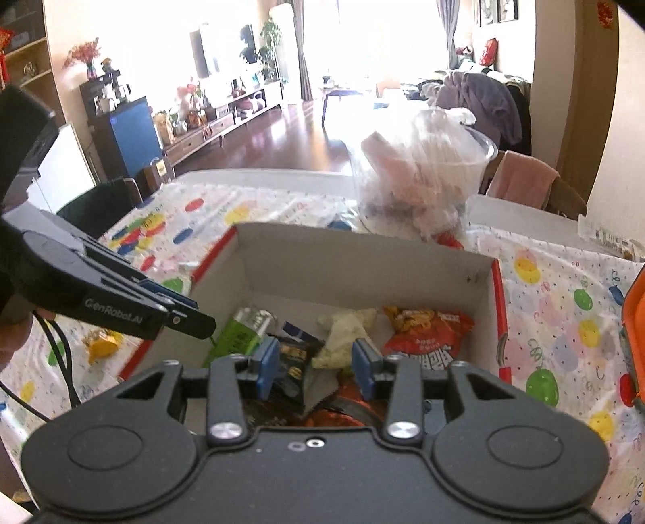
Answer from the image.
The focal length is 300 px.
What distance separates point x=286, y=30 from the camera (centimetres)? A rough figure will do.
Point x=286, y=30 sits about 344 cm away.
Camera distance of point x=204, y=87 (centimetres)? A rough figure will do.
Approximately 288 cm.
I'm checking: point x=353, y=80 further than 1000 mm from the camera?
Yep.
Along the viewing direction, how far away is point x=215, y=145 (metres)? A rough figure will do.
Maybe 3.06 m.
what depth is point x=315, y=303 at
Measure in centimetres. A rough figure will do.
Point x=315, y=303 sits about 37 cm away.
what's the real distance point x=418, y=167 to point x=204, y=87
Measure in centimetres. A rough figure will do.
They're about 358 cm apart.
